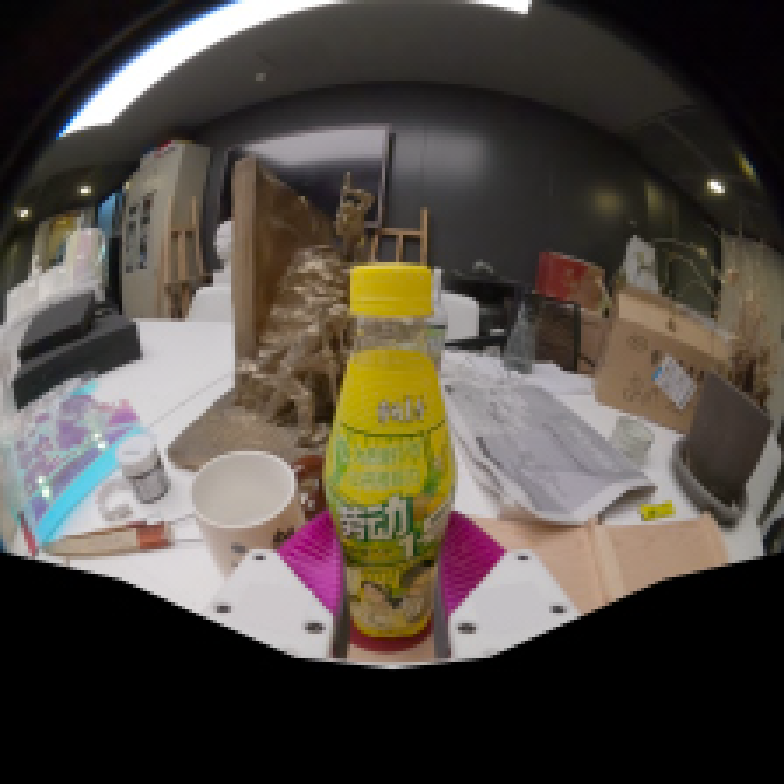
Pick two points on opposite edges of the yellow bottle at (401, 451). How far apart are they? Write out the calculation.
Real size ~ 4.6 cm
Opposite edges: (327, 451), (449, 451)
Size in pixels = 449 - 327 = 122 px
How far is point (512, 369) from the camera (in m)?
0.749
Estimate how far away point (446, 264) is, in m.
2.111
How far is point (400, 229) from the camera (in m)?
2.028
